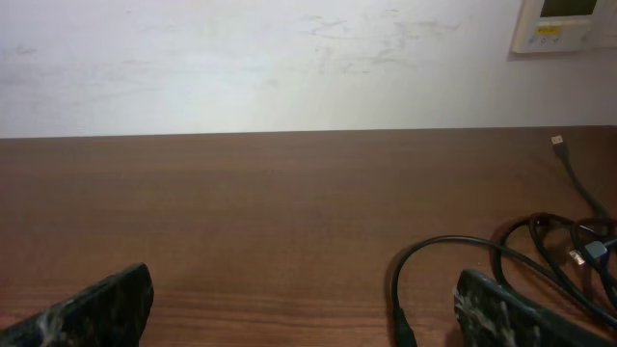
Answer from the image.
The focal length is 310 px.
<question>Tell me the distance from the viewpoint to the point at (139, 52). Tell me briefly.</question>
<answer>That's 56.5cm.</answer>
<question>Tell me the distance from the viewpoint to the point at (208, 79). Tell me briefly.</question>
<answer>That's 58.4cm.</answer>
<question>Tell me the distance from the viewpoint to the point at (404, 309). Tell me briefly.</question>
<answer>That's 27.3cm.</answer>
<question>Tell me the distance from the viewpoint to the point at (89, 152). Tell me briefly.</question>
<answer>That's 58.4cm.</answer>
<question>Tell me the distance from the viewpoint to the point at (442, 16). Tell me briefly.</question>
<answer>That's 51.5cm.</answer>
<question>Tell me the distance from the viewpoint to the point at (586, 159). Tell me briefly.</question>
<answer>That's 48.7cm.</answer>
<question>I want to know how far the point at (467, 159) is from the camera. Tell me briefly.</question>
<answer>The point at (467, 159) sits about 50.3cm away.</answer>
